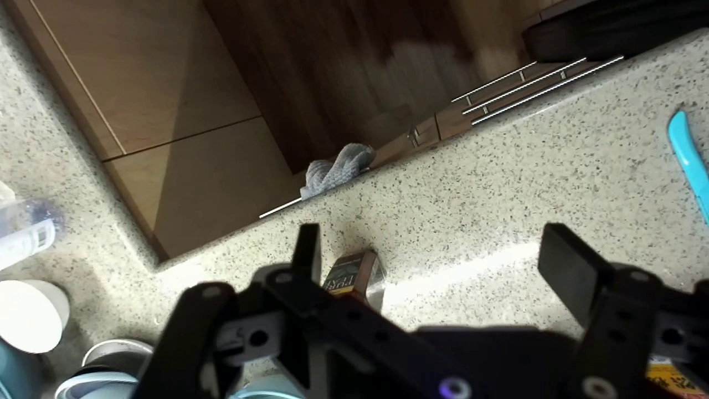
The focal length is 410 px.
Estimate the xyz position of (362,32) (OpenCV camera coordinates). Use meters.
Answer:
(0.019, -0.520, 1.260)

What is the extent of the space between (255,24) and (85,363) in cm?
104.4

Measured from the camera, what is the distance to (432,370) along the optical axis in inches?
2.89

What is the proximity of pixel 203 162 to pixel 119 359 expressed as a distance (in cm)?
43.0

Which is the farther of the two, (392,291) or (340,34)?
(340,34)

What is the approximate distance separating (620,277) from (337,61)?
127.3cm

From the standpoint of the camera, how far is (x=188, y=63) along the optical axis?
3.319 ft

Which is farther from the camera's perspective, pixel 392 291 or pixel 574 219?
pixel 392 291

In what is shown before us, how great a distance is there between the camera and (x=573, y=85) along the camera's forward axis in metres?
0.471

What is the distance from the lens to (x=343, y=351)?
85mm

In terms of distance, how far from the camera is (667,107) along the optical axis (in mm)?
453

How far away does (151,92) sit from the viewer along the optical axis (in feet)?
2.731

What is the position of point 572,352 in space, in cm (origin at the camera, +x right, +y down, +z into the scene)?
(4.7, 3.3, 8.9)

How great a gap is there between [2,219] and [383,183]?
520 mm

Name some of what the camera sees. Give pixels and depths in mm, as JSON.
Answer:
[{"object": "tea bottle", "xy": [352, 272], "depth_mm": 500}, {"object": "teal utensil", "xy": [689, 158], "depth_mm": 454}]

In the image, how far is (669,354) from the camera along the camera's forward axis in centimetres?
11.5

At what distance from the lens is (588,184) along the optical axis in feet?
1.613

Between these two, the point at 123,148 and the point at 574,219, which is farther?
the point at 123,148
